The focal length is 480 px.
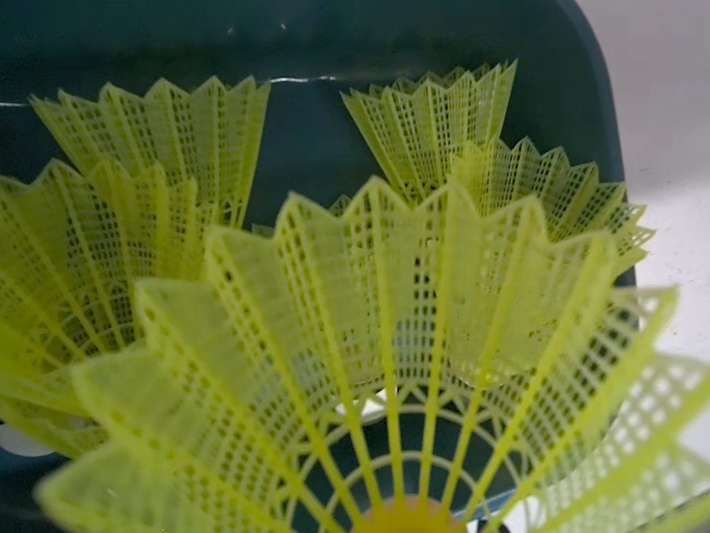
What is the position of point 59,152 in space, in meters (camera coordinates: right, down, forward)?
(-0.097, -0.036, 0.175)

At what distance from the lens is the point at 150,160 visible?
16.5cm

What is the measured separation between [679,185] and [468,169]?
14.7 cm

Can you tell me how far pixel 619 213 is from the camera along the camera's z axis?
0.15 meters

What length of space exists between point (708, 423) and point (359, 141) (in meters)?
0.24

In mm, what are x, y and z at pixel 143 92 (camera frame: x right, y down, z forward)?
(-70, -55, 174)

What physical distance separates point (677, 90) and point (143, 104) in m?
0.25

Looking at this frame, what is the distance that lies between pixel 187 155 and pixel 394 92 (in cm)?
7.6

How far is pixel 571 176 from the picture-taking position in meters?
0.16

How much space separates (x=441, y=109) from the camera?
6.86 inches

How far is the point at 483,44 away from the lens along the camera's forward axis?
0.17 metres

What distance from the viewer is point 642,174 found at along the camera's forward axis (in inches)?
9.03

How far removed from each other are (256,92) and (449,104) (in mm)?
68

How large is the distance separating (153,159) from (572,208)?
14.1 cm

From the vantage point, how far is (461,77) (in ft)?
0.56

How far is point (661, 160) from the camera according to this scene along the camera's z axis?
0.760ft

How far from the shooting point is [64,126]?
0.16 metres

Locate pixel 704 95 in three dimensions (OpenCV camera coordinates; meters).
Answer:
(0.189, -0.086, 0.236)
